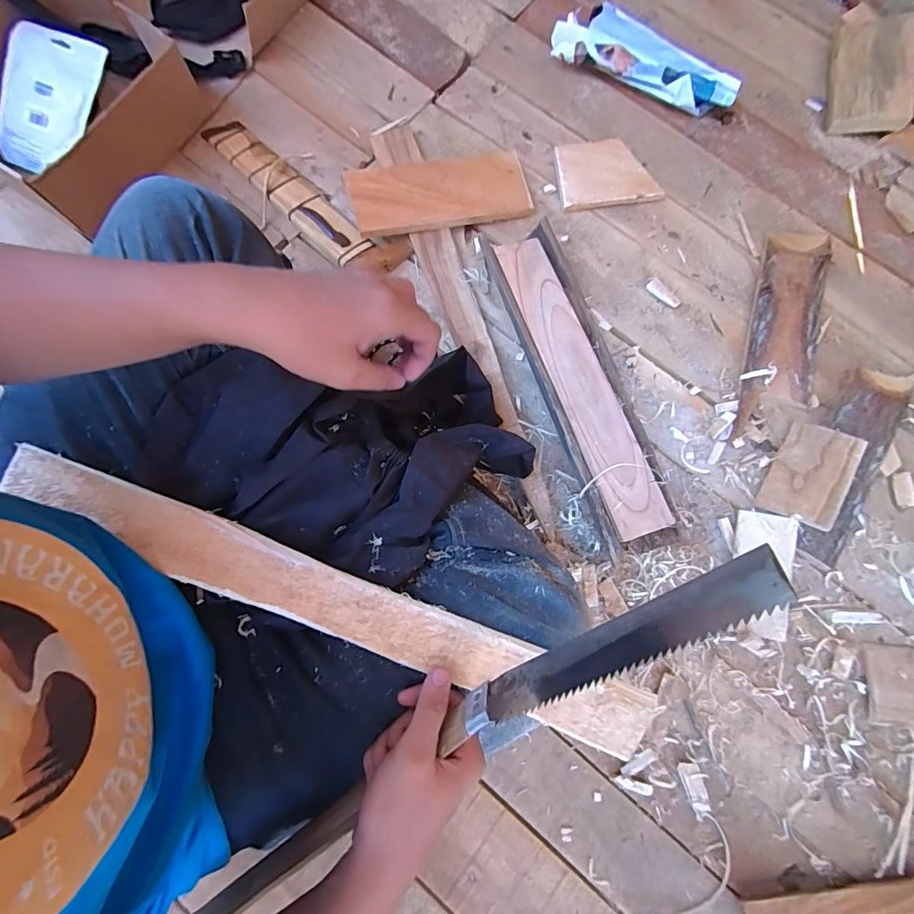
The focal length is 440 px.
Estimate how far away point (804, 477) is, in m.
0.515
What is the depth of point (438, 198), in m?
0.588
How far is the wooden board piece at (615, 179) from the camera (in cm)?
61.4
